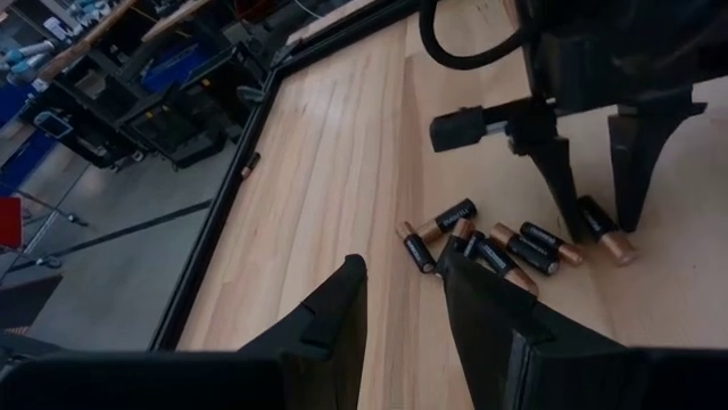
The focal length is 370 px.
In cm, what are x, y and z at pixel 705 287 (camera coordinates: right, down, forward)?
(18.1, 4.2, 19.4)

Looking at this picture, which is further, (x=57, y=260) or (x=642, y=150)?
(x=57, y=260)

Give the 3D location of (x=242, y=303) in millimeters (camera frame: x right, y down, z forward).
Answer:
(-125, 96, 371)

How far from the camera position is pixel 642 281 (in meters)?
0.209

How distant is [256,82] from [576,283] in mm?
2350

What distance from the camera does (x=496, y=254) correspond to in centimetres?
25.1

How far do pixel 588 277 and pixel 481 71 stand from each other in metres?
0.255

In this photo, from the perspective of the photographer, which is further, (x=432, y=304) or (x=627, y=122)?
(x=432, y=304)

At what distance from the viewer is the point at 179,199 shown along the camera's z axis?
103.72 inches

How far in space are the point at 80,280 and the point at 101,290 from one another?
448 millimetres

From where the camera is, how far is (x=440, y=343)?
0.813ft

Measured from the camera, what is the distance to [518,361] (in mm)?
62

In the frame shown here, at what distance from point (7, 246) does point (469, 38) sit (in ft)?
12.279

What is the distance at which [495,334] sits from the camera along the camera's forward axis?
0.070 m

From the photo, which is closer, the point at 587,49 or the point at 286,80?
the point at 587,49

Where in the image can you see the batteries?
(512, 242)

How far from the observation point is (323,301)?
75 millimetres

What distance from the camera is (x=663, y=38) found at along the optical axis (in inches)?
5.60
